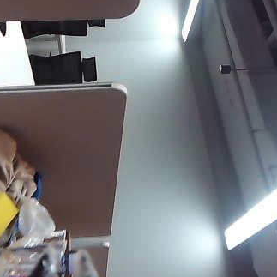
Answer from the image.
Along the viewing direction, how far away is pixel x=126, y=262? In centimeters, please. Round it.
about 486 cm

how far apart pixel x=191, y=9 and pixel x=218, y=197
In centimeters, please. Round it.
about 276 cm

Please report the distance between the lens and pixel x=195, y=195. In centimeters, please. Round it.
about 528 cm

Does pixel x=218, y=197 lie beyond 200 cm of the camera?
yes

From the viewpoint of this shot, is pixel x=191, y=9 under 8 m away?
yes

